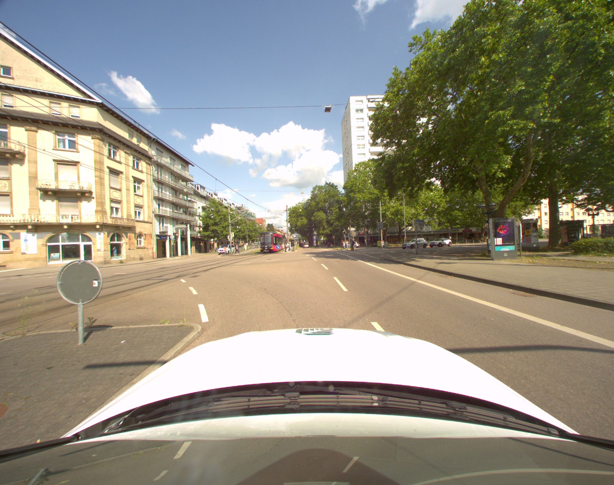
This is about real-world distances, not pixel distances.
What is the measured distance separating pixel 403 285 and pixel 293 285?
158 inches

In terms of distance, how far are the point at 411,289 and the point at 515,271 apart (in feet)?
18.2

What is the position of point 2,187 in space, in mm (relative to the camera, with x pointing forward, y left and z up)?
(23133, 31145, 5346)

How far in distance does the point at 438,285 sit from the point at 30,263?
3704 centimetres

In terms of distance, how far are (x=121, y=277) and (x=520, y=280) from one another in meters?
18.1

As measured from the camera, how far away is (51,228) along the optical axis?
80.6 ft

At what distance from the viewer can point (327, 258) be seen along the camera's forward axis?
817 inches

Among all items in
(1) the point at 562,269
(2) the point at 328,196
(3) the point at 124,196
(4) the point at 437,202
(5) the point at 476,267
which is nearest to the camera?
(1) the point at 562,269

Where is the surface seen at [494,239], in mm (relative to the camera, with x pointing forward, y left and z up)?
(13028, -10401, 116)

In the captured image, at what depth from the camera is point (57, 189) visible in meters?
24.9

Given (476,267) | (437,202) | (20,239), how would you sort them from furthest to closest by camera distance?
(437,202)
(20,239)
(476,267)

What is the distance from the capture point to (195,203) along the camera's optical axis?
2219 inches

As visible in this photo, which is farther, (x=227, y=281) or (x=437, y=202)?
(x=437, y=202)

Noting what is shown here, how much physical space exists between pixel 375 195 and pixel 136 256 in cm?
4224

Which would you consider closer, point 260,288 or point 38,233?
point 260,288

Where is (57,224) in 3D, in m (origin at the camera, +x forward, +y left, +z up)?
(24.06, 26.59, 1.74)

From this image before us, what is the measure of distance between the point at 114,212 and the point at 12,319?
30095 mm

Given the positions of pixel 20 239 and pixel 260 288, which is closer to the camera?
pixel 260 288

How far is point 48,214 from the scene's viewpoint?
24548 mm

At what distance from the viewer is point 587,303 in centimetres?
529

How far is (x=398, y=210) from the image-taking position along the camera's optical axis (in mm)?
46994

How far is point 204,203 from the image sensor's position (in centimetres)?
6517

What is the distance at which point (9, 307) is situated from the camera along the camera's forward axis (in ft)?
21.5
